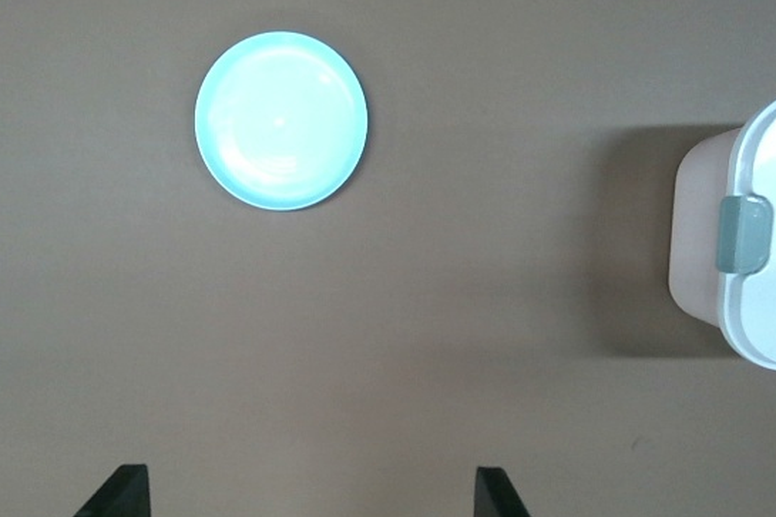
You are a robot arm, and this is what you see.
To fit around the light blue plate, the fingers should spread 19 cm.
The straight-line distance between the white lidded box at pixel (763,225) and the light blue plate at pixel (279,120) is 46 cm.
